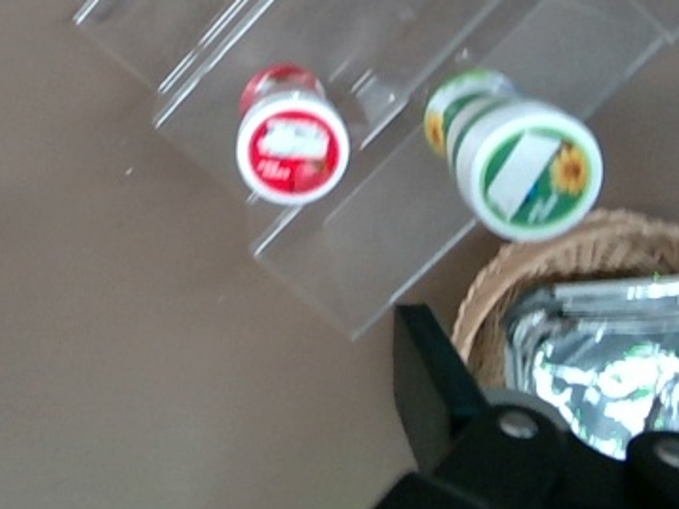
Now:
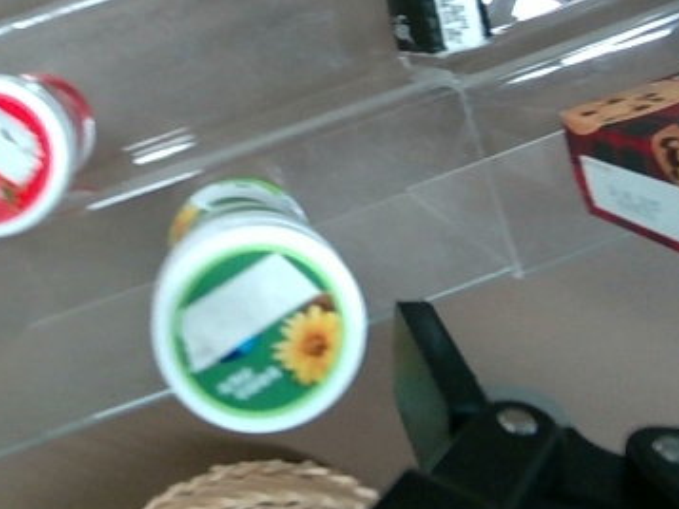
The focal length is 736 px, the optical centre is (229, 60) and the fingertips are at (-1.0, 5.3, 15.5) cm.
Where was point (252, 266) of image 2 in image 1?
[515, 146]
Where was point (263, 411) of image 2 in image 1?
[558, 219]
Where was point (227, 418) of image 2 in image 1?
[540, 232]
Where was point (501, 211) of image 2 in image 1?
[638, 4]
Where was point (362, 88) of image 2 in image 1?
out of view
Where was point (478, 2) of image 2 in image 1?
out of view
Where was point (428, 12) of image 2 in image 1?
out of view
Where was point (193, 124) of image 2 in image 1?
[385, 46]
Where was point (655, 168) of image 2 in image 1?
out of view
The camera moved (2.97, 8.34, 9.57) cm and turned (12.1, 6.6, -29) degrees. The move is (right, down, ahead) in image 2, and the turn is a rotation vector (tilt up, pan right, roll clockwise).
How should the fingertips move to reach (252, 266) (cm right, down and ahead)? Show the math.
Same point in image 1: (515, 146)
Lens distortion: small
Without the rotation = (515, 146) rotated by (-12.1, -6.6, 29) degrees = (321, 412)
Disparity in y = 412 - 266 = 146 px
Pixels from centre = 412 - 60 = 352 px
Depth = (focal length * move down - pixels from centre * move ahead) / disparity = (736 * 8.34 - 352 * 9.57) / 146 = (6138.24 - 3368.64) / 146 = 2769.6 / 146 = 19.0 cm
Right of the camera = (x - centre x) * depth / focal length = (252 - 229) * 19.0 / 736 = 0.6 cm
Down from the camera = (y - centre y) * depth / focal length = (266 - 60) * 19.0 / 736 = 5.3 cm
Offset = (right, down, depth) - fingertips = (0.6, 5.3, 19.0) - (-1.0, 5.3, 15.5) = (1.6, 0.0, 3.5) cm
Between the fingers? no
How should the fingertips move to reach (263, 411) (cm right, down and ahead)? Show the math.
Same point in image 1: (558, 219)
Lens distortion: small
Without the rotation = (558, 219) rotated by (-12.1, -6.6, 29) degrees = (327, 507)
Disparity in y = 507 - 411 = 96 px
Pixels from centre = 507 - 60 = 447 px
Depth = (focal length * move down - pixels from centre * move ahead) / disparity = (736 * 8.34 - 447 * 9.57) / 96 = (6138.24 - 4277.79) / 96 = 1860.45 / 96 = 19.4 cm
Right of the camera = (x - centre x) * depth / focal length = (263 - 229) * 19.4 / 736 = 0.9 cm
Down from the camera = (y - centre y) * depth / focal length = (411 - 60) * 19.4 / 736 = 9.3 cm
Offset = (right, down, depth) - fingertips = (0.9, 9.3, 19.4) - (-1.0, 5.3, 15.5) = (1.9, 4.0, 3.9) cm
Between the fingers? no
